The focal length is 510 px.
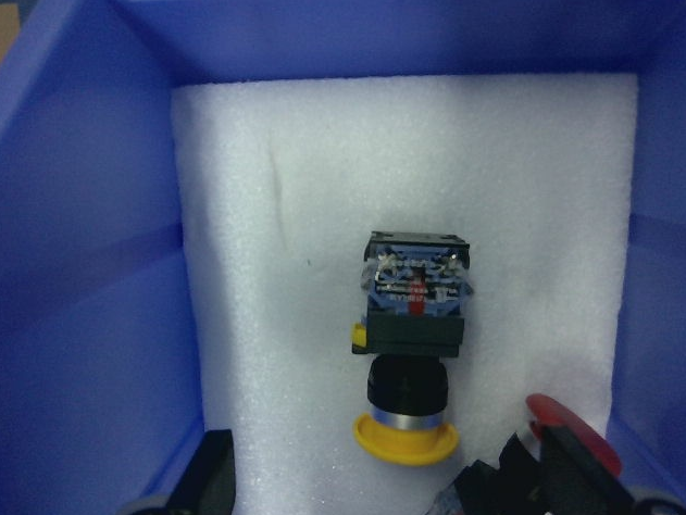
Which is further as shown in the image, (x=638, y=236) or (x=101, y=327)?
(x=638, y=236)

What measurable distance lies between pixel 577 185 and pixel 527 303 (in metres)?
0.051

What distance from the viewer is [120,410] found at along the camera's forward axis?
16.9 centimetres

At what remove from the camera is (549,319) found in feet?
0.682

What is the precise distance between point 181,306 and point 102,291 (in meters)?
0.051

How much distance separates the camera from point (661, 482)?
0.569 ft

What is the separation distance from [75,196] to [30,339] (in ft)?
0.139

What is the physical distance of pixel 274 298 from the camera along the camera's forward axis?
214mm

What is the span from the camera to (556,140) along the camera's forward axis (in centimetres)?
19.1

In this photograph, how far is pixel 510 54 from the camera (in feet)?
0.583

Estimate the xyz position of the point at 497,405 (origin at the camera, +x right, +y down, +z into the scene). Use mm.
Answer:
(67, 65, 219)

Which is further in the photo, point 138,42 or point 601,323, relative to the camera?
point 601,323

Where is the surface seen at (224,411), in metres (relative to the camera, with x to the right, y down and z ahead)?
(-0.053, 0.069, 0.226)

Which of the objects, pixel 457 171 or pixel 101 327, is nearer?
pixel 101 327

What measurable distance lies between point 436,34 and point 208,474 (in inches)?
5.79

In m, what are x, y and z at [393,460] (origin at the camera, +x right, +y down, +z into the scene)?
(0.019, 0.077, 0.193)

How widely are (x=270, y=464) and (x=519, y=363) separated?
0.120m

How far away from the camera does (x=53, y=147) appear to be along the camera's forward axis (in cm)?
13.8

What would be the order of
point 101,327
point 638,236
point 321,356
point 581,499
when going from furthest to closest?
point 321,356, point 638,236, point 101,327, point 581,499

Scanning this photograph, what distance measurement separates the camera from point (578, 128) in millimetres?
189

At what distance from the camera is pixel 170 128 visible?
0.659 feet

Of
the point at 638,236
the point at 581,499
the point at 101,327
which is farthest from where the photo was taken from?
the point at 638,236

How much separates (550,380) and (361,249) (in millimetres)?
99
